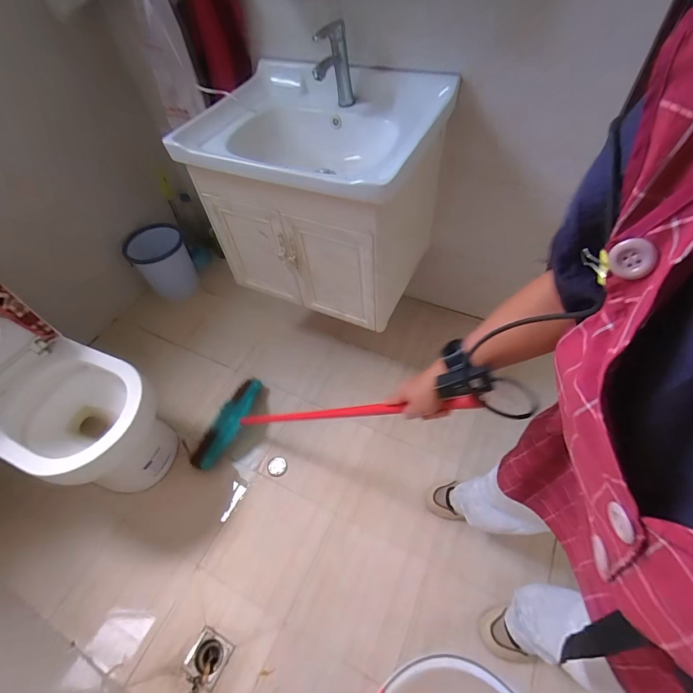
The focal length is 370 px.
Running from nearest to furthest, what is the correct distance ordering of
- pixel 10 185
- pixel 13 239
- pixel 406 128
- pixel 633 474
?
1. pixel 633 474
2. pixel 406 128
3. pixel 10 185
4. pixel 13 239

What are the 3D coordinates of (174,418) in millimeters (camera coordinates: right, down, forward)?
(-626, 262, 1354)

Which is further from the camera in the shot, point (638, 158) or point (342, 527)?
point (342, 527)

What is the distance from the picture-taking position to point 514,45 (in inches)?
38.23

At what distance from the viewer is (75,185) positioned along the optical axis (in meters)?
1.437

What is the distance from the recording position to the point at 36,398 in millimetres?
1063

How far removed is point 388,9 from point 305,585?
1425 millimetres

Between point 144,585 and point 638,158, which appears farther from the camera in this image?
point 144,585

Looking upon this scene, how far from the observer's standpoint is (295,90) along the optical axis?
108.8cm

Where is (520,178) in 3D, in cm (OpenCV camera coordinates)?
(63.0, -61.0, 134.9)

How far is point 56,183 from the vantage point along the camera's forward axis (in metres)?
1.406

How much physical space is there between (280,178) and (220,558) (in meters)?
1.046

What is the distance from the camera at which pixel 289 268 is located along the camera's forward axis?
1081 mm

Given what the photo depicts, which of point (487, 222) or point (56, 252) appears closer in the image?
point (487, 222)

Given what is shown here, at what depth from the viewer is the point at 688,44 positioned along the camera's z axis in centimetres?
16.8

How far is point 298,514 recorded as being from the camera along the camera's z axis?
45.31 inches

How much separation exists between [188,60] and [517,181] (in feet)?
3.763

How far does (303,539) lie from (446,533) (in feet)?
1.362

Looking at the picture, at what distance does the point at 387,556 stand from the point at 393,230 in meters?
0.876

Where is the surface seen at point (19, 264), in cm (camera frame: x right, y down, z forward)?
(-140.1, -34.9, 159.6)

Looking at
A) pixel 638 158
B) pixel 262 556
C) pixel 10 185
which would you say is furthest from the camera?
pixel 10 185

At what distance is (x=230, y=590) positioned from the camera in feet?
3.414

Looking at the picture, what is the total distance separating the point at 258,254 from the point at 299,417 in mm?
506
